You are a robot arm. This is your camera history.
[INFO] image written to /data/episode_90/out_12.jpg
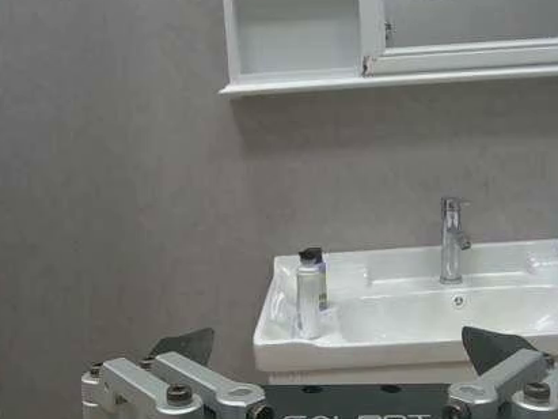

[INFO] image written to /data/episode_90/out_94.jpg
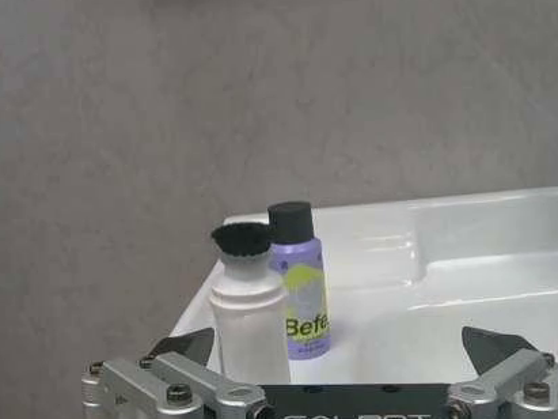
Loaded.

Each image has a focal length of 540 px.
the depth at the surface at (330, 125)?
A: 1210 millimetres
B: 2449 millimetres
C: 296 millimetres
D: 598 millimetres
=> D
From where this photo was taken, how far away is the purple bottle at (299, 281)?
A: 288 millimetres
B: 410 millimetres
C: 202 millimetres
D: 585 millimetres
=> B
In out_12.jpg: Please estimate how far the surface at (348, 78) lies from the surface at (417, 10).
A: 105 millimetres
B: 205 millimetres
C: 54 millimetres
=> B
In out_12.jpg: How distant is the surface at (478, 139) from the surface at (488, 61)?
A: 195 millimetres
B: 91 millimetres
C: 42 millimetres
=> A
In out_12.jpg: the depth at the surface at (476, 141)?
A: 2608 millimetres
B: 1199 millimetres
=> B
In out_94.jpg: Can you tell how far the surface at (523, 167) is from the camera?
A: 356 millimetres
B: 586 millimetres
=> B
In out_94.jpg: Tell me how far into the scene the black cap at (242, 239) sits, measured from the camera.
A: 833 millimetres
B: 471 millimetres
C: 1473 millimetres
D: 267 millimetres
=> D
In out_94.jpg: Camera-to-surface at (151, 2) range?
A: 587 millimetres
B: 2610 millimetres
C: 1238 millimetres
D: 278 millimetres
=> A
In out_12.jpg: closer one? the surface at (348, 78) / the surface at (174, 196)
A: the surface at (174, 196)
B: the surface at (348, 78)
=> B
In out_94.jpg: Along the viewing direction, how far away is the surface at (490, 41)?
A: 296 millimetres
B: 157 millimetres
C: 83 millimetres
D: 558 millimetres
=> D
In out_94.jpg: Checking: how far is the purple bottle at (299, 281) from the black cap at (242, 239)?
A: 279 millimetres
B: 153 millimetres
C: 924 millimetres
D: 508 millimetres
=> B
